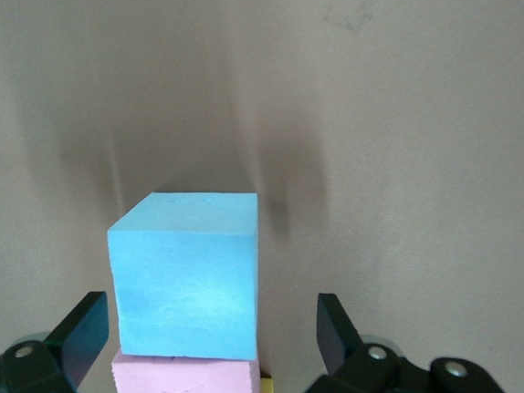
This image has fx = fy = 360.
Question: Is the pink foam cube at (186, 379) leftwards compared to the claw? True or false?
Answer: True

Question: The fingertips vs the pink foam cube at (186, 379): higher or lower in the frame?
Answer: In the frame, the fingertips appear higher than the pink foam cube at (186, 379).

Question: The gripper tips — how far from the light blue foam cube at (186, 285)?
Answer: 1.1 in, roughly.

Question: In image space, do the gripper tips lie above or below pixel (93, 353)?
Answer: In the photo, the gripper tips are above pixel (93, 353).

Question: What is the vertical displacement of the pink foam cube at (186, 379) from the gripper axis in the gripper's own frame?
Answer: Move 1.0 in down.

